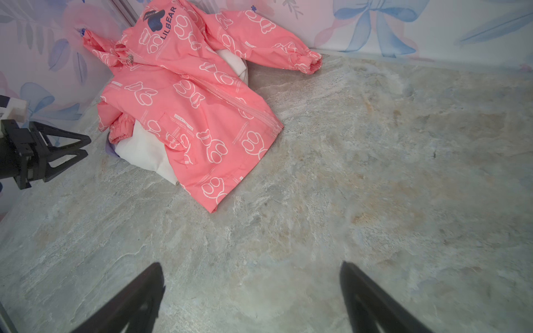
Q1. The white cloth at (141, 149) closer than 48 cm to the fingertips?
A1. yes

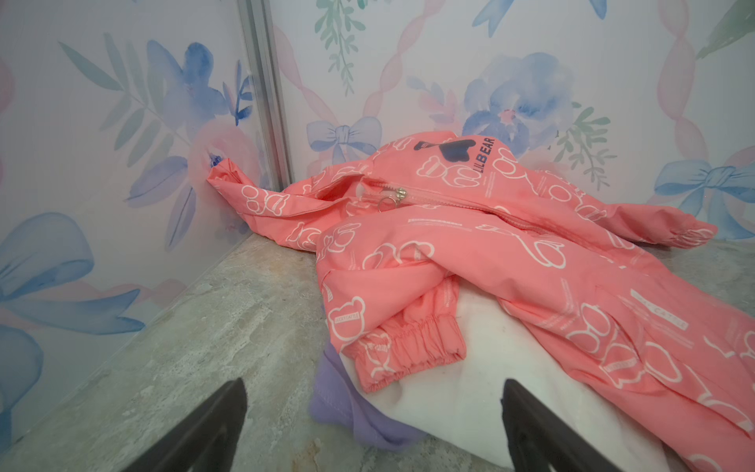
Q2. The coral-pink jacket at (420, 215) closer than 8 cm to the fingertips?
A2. no

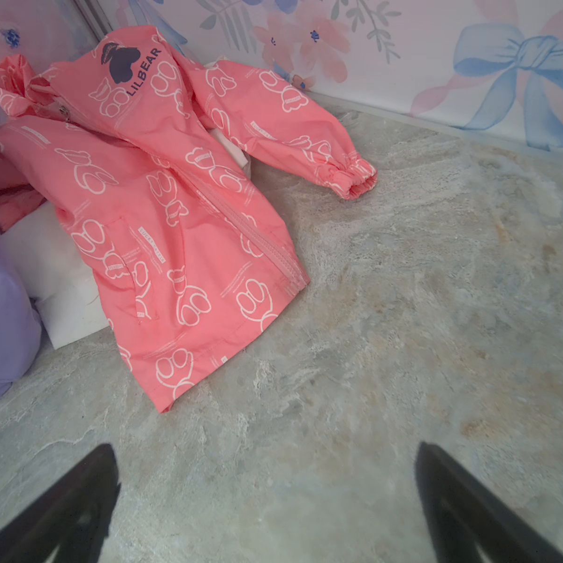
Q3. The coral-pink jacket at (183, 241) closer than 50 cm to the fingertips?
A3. yes

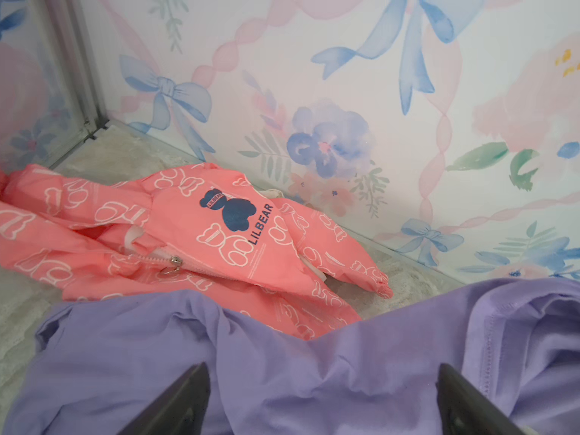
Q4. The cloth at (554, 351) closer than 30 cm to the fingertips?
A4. yes

